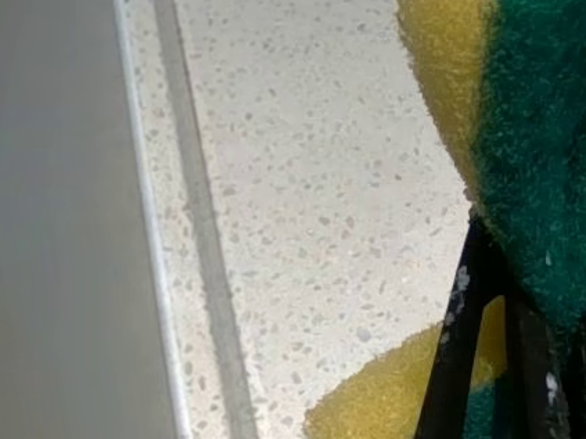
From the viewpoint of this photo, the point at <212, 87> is 0.357 meters away.
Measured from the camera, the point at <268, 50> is 0.366 meters away.
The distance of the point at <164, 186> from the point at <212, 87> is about 0.057 meters.
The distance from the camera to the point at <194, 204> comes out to 0.316 meters.
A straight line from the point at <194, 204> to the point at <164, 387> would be 0.066 meters long.
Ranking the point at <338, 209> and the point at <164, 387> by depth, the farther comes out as the point at <338, 209>.
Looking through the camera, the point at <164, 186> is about 0.318 meters away.
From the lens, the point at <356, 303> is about 0.303 meters away.
